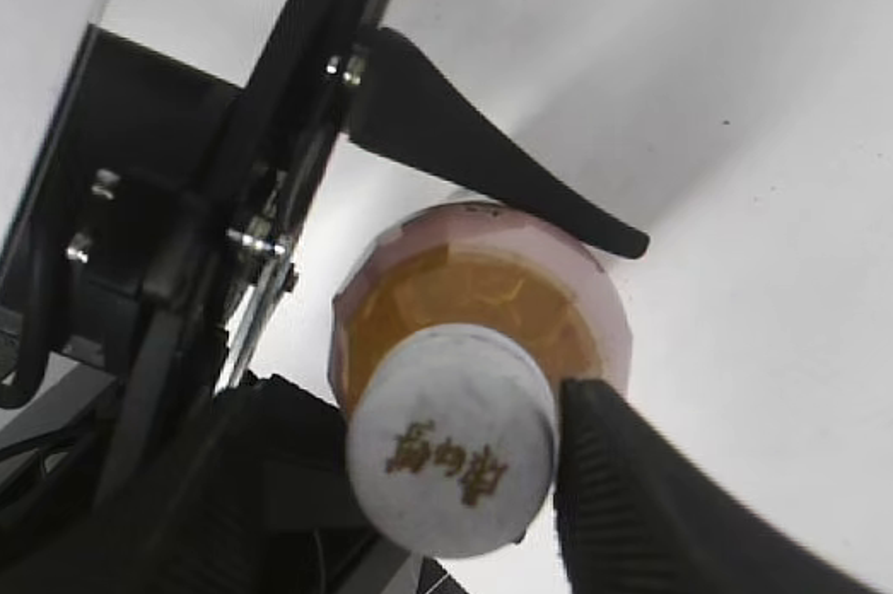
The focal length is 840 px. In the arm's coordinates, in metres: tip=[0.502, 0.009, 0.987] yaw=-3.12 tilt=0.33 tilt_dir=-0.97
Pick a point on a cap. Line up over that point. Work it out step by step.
Cap: pixel (453, 437)
Where the gripper would land: (410, 447)
Offset right in the image ≈ 0.006 m
Offset up in the image ≈ 0.003 m
Image right, in the arm's axes = (cos(yaw), sin(yaw)) = (cos(-3.12), sin(-3.12)) = (-1.000, -0.022)
Image up, in the arm's axes = (-sin(yaw), cos(yaw)) = (0.022, -1.000)
Move = offset right * image right + offset up * image up = 0.006 * (-1.000, -0.022) + 0.003 * (0.022, -1.000) = (-0.006, -0.003) m
Goal = tip + move = (0.502, 0.009) + (-0.006, -0.003) = (0.496, 0.006) m
Distance to move = sqrt((-0.006)^2 + (-0.003)^2) = 0.007 m
Lined up to begin with (within 0.02 m)? 0.007 < 0.02, so yes
